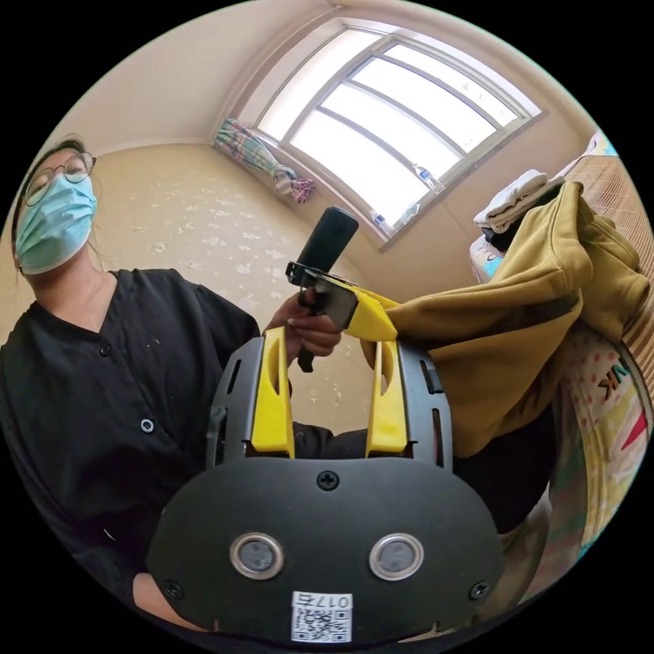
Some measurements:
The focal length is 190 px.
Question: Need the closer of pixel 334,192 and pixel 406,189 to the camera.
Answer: pixel 406,189

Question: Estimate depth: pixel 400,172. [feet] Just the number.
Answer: 4.0

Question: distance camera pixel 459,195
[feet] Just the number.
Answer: 3.3

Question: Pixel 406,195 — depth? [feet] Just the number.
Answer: 4.3

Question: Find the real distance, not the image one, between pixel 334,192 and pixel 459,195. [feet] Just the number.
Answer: 3.6

